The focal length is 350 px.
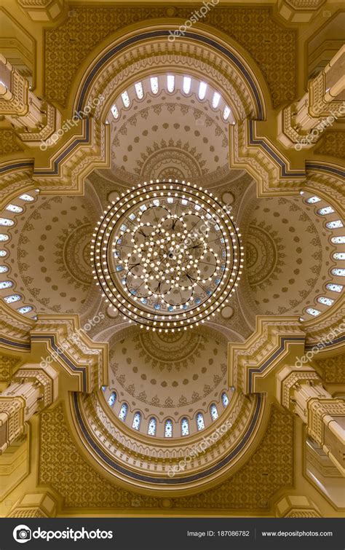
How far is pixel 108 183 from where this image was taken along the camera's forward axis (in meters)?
14.5

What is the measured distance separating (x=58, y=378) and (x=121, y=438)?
3.97 meters

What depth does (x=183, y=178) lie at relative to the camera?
15.1 m

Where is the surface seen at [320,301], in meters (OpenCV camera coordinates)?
(5.66, 1.00, 13.31)

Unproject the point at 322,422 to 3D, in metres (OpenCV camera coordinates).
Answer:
(3.68, 3.63, 8.57)

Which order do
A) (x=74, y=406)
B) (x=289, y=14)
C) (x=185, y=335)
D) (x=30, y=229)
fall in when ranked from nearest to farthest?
(x=289, y=14) → (x=74, y=406) → (x=30, y=229) → (x=185, y=335)

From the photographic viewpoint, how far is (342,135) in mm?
10062

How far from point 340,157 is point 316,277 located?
16.8 ft

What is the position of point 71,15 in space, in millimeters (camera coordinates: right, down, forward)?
(-2808, -7217, 9703)

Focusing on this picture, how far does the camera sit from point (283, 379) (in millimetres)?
10602

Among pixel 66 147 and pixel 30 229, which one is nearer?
pixel 66 147

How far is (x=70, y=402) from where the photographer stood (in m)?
11.3

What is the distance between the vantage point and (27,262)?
45.2 ft

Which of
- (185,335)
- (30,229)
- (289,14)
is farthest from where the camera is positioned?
(185,335)

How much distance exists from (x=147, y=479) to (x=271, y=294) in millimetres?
8459

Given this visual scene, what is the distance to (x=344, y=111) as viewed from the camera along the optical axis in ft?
28.1

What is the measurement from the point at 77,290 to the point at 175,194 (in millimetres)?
6770

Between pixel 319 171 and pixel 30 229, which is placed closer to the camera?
pixel 319 171

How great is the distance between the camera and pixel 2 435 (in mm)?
8133

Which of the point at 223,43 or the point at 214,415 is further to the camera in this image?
the point at 214,415

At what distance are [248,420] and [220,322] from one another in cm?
422

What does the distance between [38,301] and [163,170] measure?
7.55m

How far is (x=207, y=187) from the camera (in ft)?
48.2
